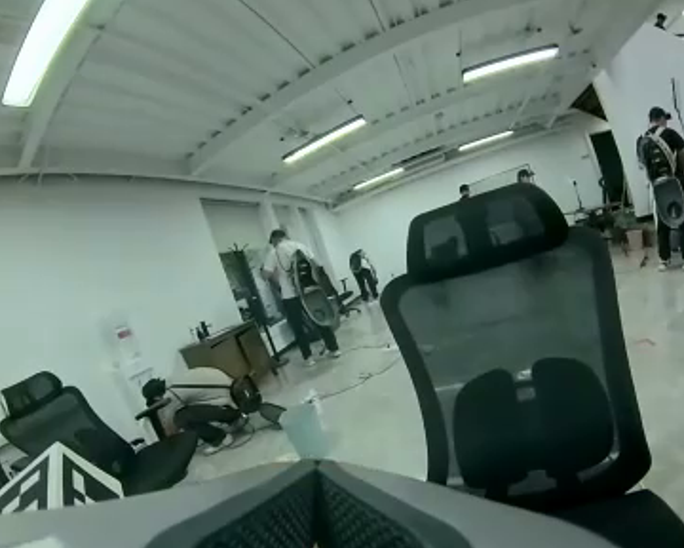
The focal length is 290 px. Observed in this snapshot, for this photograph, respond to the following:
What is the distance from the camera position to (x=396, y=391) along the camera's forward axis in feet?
6.710

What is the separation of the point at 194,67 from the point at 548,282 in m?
2.806

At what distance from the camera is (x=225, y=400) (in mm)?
1886

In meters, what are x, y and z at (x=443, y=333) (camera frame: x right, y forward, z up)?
(0.235, 0.631, -0.133)

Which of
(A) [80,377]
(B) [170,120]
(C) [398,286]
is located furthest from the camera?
(B) [170,120]

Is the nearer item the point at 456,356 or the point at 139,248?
the point at 456,356

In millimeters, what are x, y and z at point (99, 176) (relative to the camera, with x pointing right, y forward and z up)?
(-2532, 2454, 1136)

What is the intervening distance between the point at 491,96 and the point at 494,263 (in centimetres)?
501.3

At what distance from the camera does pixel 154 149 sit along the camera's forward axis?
9.249 feet

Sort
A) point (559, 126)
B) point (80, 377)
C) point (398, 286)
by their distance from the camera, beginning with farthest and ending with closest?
point (559, 126), point (80, 377), point (398, 286)

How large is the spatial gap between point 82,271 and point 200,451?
1951 mm

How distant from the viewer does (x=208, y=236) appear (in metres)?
3.703

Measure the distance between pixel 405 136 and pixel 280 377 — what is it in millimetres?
4511

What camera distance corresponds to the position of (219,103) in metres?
2.623

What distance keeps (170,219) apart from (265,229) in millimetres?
1963

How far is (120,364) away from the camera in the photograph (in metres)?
2.062

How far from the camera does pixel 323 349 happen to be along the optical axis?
3729 mm

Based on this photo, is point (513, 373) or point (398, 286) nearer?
point (513, 373)

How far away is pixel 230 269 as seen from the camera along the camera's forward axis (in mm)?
3946

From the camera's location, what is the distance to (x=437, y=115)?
176.78 inches

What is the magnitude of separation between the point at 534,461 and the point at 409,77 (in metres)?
4.076

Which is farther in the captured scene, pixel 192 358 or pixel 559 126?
pixel 559 126

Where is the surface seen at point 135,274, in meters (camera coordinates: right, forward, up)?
(-2.124, 2.577, 0.048)
